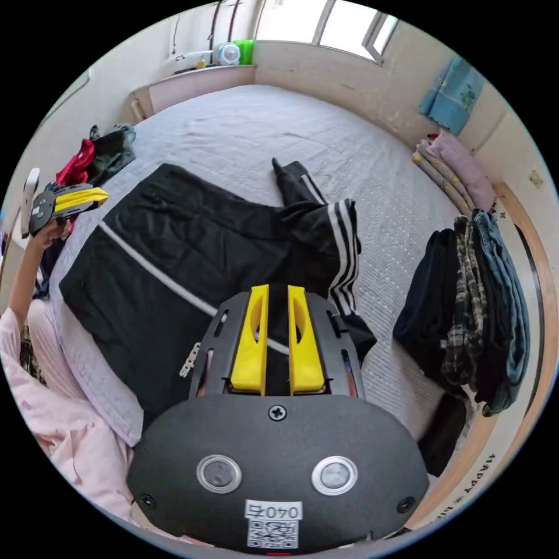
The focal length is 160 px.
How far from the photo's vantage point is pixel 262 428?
0.039 metres

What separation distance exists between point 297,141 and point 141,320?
0.678 m

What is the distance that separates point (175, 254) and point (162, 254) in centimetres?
2.7

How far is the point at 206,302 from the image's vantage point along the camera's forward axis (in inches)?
9.52

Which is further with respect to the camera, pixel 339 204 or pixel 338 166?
pixel 338 166

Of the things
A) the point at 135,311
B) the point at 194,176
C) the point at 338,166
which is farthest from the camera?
the point at 338,166

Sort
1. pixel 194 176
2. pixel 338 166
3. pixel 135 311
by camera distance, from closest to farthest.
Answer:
pixel 135 311, pixel 194 176, pixel 338 166

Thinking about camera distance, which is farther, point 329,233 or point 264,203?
point 264,203

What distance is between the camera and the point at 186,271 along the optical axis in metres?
0.249

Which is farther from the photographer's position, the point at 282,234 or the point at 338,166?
the point at 338,166

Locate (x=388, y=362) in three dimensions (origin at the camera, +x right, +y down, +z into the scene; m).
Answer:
(0.218, 0.150, 0.264)

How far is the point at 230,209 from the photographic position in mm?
288

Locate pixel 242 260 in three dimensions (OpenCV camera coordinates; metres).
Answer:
(-0.063, -0.045, 0.269)

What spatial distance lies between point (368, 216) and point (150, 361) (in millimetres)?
558

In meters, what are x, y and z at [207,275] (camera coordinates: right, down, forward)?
(-0.121, -0.020, 0.254)

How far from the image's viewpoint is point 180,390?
0.195 meters

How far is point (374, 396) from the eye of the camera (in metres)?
0.241

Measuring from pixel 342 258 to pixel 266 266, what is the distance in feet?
0.407

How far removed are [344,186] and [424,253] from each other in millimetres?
312

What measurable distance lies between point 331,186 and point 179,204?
1.230 feet

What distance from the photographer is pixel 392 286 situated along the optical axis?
31.1 centimetres

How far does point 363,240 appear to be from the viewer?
33.2cm

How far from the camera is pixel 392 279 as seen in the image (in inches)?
12.47
